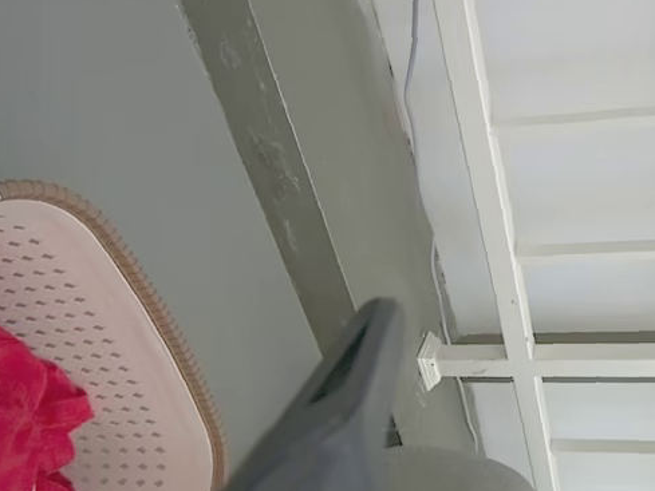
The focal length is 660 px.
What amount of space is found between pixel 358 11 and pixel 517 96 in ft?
0.907

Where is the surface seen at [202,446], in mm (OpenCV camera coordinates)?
(-90, 149, 514)

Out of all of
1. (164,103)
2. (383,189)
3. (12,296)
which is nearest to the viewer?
(12,296)

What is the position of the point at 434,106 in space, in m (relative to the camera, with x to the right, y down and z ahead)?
(0.167, -0.222, 1.041)

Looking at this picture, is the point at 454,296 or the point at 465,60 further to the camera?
the point at 454,296

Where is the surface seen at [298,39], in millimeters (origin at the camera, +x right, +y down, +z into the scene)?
(-29, -230, 773)

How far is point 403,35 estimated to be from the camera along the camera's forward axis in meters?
0.983

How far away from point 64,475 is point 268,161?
1.263 ft

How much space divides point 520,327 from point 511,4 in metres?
0.476

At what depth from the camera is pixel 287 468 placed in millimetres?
76

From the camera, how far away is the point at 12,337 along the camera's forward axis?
488 millimetres

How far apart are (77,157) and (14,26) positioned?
105mm

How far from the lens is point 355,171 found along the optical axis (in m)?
0.878

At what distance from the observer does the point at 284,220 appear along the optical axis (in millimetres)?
820

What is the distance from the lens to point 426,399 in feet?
3.468

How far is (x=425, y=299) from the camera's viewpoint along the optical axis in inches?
42.10

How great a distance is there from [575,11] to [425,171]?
0.344m

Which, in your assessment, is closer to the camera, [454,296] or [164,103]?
[164,103]

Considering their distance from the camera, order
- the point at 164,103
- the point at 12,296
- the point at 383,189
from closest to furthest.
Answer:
the point at 12,296 < the point at 164,103 < the point at 383,189

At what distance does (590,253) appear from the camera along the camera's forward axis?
84.0 centimetres

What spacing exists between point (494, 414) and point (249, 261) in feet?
2.353

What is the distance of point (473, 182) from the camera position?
33.04 inches

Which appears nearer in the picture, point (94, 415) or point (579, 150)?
point (94, 415)
